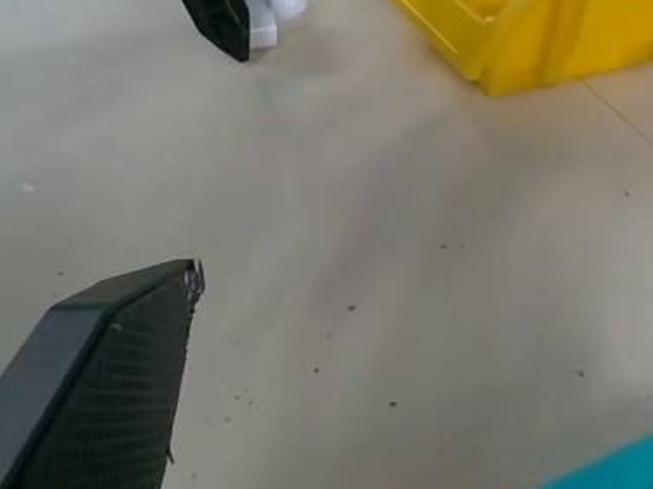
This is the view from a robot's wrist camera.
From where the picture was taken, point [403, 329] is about 274 mm away.
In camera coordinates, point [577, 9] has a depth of 359 mm.
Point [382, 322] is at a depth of 276 mm.
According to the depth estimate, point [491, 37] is 357 mm from the camera.
